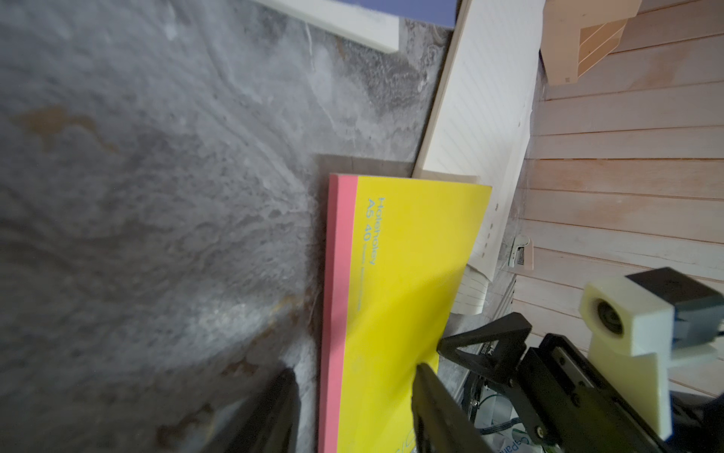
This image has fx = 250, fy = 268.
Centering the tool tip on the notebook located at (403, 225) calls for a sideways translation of 2.4 centimeters to the right.
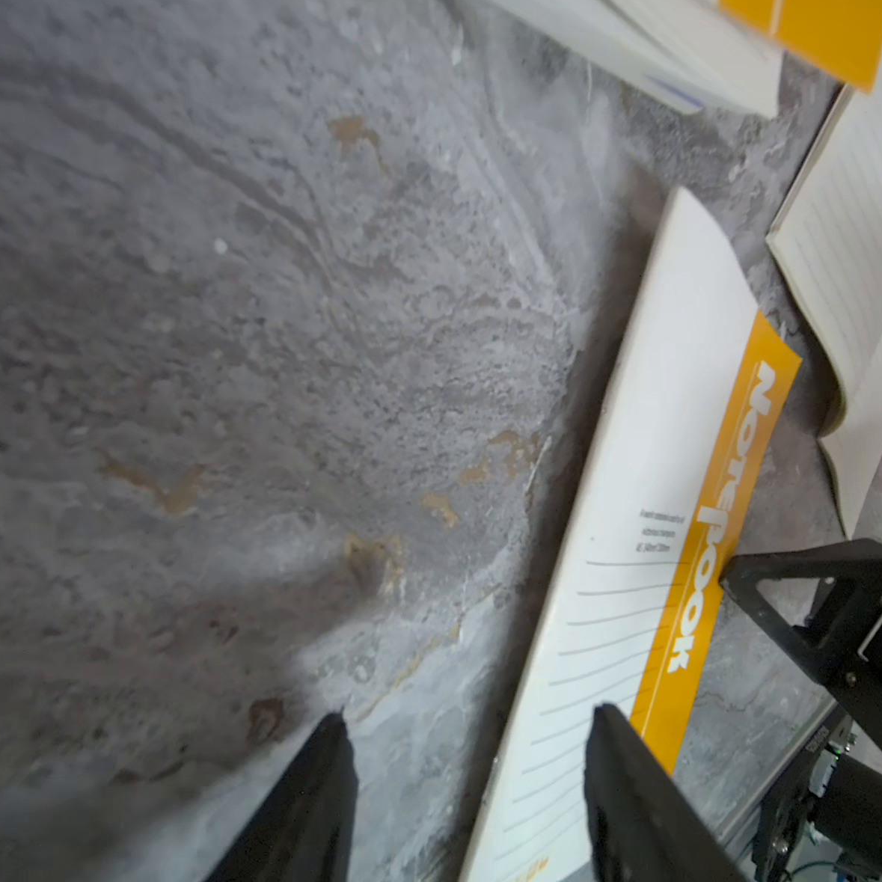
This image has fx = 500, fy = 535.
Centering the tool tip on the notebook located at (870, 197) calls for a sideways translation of 17.3 centimeters to the right.
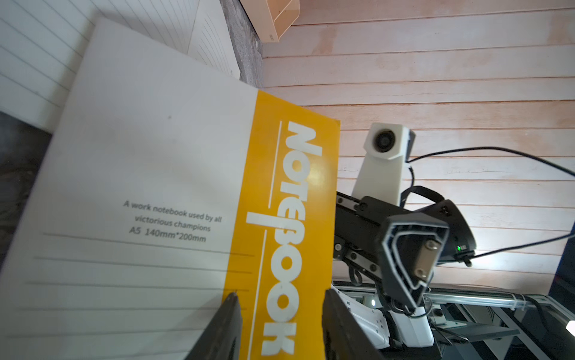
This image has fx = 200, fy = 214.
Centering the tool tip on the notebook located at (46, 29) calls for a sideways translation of 10.0 centimeters to the left.
